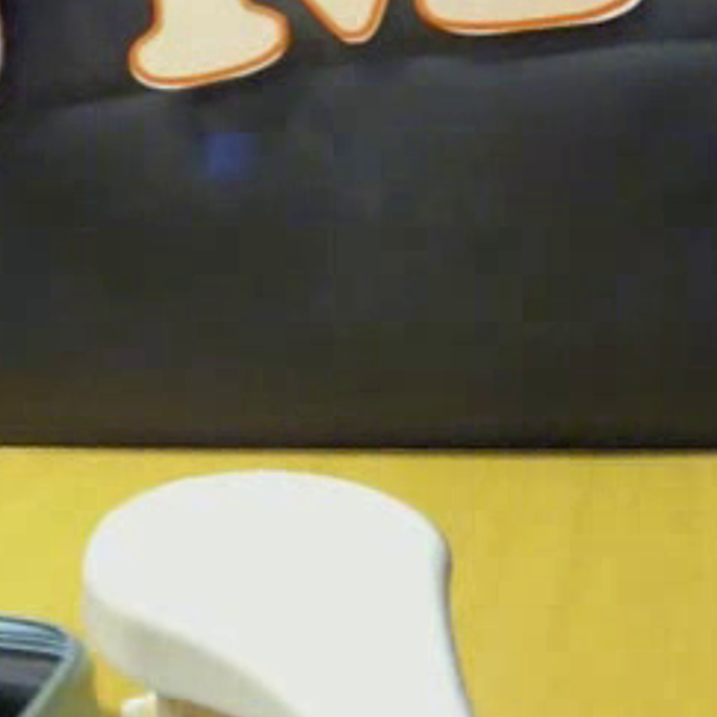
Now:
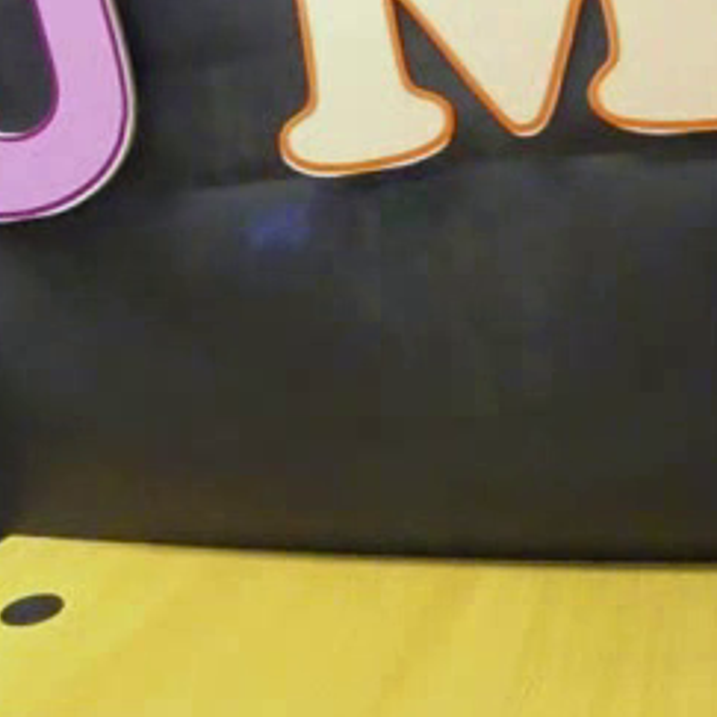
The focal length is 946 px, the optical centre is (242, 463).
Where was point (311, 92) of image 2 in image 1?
[157, 14]
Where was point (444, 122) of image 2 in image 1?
[279, 33]
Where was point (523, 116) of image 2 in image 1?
[353, 24]
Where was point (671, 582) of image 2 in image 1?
[523, 469]
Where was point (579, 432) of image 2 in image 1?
[427, 324]
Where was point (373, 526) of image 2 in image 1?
[242, 422]
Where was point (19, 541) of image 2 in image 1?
out of view
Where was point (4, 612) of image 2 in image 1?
out of view
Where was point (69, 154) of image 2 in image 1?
out of view
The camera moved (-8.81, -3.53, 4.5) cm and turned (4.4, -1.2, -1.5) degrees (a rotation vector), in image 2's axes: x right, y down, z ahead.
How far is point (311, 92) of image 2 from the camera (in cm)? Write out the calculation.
Same point in image 1: (157, 14)
Lens distortion: too large to triangulate
Estimated depth ≈ 63.0 cm
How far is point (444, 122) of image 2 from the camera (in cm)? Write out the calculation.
Same point in image 1: (279, 33)
Lens distortion: too large to triangulate
Estimated depth ≈ 60.7 cm
